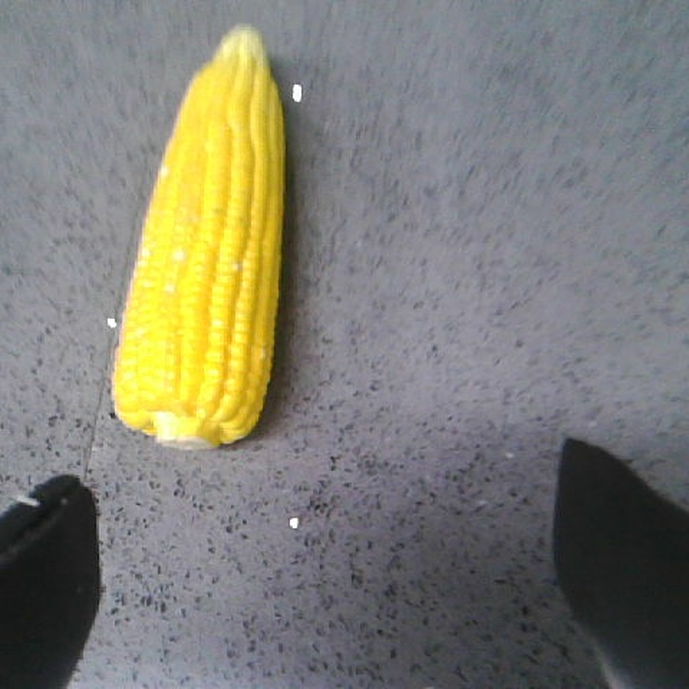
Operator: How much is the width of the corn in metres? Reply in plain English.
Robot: From the image, the width of the corn is estimated at 0.048 m.
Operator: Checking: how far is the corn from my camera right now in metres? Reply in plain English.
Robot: Relative to the camera, the corn sits at a depth of 0.220 m.
